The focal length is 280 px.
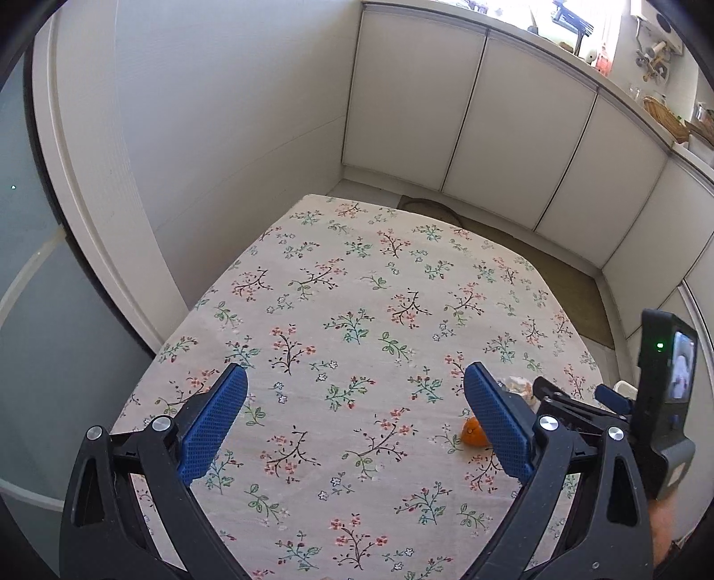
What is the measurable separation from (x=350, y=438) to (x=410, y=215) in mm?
366

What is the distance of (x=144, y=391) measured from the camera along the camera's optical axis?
0.220 metres

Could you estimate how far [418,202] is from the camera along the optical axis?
1014mm

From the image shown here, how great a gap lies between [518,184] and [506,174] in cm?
5.9

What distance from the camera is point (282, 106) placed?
0.503 meters

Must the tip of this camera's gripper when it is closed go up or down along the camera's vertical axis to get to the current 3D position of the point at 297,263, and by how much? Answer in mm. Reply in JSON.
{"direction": "up", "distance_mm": 73}

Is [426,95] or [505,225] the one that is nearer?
[426,95]

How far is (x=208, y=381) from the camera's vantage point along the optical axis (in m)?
0.248

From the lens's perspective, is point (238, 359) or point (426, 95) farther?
point (426, 95)

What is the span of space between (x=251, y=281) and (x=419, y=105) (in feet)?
2.597

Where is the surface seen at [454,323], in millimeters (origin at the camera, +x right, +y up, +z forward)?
(125, -40, 336)

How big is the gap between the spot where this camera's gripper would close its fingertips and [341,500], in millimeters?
167

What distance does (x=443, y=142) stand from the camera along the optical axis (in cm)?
80.4

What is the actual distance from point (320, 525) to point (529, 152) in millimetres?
1046

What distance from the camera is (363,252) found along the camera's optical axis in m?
0.396

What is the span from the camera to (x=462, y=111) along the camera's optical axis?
0.700 meters

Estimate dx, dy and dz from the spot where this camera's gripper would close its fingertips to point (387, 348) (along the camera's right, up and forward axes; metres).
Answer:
(0.035, -0.029, 0.176)

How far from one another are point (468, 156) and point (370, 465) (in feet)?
3.055

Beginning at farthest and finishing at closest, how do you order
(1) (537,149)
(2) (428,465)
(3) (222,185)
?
(1) (537,149)
(3) (222,185)
(2) (428,465)

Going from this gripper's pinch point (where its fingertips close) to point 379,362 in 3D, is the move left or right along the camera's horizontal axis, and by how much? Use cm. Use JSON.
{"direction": "right", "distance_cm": 2.4}

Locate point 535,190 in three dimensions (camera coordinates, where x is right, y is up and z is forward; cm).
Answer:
(63.5, 36.0, 78.1)

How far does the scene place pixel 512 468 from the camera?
0.061 meters

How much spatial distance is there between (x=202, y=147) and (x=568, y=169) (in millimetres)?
1047

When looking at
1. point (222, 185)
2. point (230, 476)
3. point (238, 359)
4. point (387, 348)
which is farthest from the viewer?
point (222, 185)

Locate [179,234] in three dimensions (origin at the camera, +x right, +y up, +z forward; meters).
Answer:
(-0.300, 0.096, 0.388)

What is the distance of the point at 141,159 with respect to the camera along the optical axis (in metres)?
0.252

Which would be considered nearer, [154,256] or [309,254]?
[154,256]
